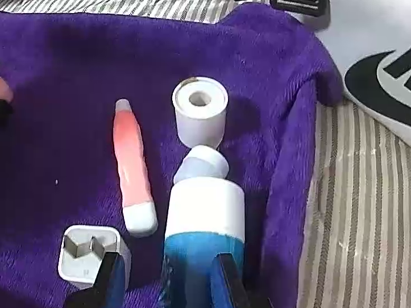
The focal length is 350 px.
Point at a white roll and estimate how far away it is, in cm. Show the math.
Location: (201, 108)
Endpoints: (175, 112), (226, 111)
Size in pixels = √((226 − 175)² + (112 − 111)²) = 51 px
Real size ≈ 2.7 cm
Depth = focal length × real size ÷ size in pixels = 350 × 2.7 ÷ 51 = 18.5 cm
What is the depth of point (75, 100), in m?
0.231
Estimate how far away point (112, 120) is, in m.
0.219
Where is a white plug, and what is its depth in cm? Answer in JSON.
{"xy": [90, 255], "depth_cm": 14.8}
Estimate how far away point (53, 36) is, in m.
0.242
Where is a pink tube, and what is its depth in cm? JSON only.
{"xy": [136, 168], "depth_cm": 18.6}
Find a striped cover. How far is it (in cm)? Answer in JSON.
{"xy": [389, 244], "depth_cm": 16.6}
